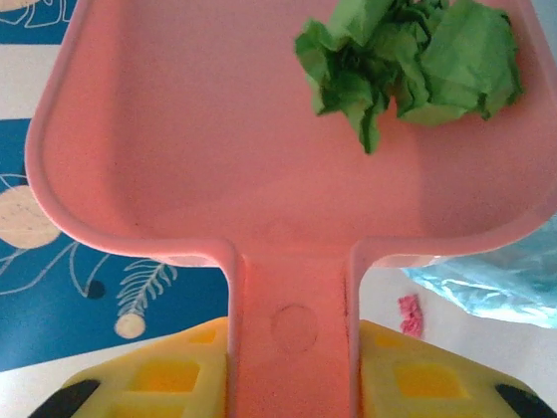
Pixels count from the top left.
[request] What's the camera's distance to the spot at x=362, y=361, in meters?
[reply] In this image, the depth of the spot at x=362, y=361 is roughly 0.076 meters.
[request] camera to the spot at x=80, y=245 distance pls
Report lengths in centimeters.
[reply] From where the picture was taken, the spot at x=80, y=245 is about 67.1 centimeters away.
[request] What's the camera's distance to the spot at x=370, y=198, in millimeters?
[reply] From the viewpoint of this photo, the spot at x=370, y=198 is 116 millimeters away.
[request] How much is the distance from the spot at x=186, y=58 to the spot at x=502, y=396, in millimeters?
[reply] The segment joining the spot at x=186, y=58 and the spot at x=502, y=396 has a length of 125 millimeters.
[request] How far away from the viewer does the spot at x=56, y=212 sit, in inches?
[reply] From the lens, the spot at x=56, y=212 is about 3.5 inches away.
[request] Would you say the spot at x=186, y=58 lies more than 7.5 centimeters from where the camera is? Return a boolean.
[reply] True
